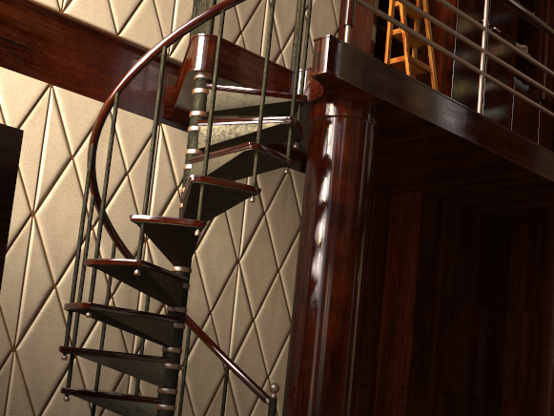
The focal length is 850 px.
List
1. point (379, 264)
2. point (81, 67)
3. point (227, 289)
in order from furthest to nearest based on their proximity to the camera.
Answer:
point (379, 264)
point (227, 289)
point (81, 67)

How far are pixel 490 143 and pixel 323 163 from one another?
1.05 meters

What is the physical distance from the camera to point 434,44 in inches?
162

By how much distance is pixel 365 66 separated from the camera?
367cm

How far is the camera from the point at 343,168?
373 cm

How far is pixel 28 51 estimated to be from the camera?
382cm

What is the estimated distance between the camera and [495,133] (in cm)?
438

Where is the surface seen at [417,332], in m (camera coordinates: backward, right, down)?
(-5.11, 0.85, 0.76)

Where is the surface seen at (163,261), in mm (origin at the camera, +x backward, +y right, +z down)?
(-4126, -556, 264)

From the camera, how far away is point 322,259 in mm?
3660

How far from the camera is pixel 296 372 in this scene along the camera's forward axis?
3600 mm

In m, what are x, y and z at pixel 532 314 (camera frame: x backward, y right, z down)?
(-5.69, 1.72, 0.72)

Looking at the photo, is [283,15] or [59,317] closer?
[59,317]

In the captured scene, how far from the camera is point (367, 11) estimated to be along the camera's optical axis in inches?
199

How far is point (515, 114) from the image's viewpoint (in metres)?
5.73

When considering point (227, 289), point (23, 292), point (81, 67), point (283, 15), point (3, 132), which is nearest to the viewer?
point (3, 132)

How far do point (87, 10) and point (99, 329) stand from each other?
1.46m

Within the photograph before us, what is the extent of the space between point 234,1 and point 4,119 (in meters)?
1.12

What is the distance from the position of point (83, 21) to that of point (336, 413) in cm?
210

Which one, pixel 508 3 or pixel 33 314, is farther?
pixel 508 3

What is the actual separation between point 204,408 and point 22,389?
1.02 metres

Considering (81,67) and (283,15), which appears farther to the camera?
(283,15)

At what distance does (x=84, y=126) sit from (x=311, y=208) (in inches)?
43.4
